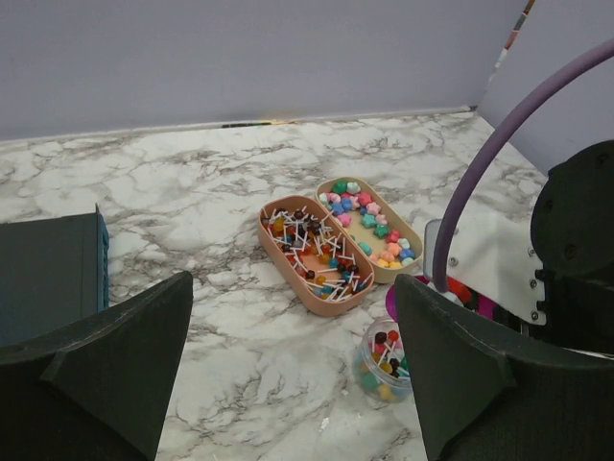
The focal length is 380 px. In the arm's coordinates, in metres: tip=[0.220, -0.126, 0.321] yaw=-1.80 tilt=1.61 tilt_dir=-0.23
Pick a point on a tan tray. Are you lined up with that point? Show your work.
Tan tray: pixel (324, 307)
Where the gripper would land if lowered straight down: (250, 460)
Error right in the picture: about 0.074 m
Error up in the picture: about 0.165 m
Picture right, in the arm's axes = (cos(yaw), sin(yaw)) = (cos(-1.80), sin(-1.80)) = (-0.227, -0.974)
Picture up, in the arm's axes = (-sin(yaw), cos(yaw)) = (0.974, -0.227)
Move = error right * picture right + error up * picture up = 0.074 * (-0.227, -0.974) + 0.165 * (0.974, -0.227) = (0.144, -0.110) m
Target = tip + move = (0.220, -0.126) + (0.144, -0.110) = (0.364, -0.236) m
Length of the move = sqrt(0.144^2 + (-0.110)^2) = 0.181 m
Lined up (within 0.02 m)? 0.181 >= 0.02, so no
